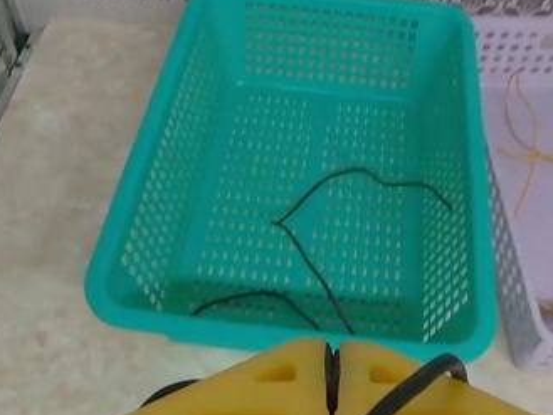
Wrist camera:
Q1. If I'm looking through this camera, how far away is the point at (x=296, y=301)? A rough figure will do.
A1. 54 centimetres

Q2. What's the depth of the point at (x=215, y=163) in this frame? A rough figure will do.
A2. 62 centimetres

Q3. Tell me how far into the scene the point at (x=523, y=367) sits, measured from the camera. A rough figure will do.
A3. 50 centimetres

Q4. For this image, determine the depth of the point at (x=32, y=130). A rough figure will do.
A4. 65 centimetres

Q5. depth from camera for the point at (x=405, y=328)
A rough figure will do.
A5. 52 centimetres

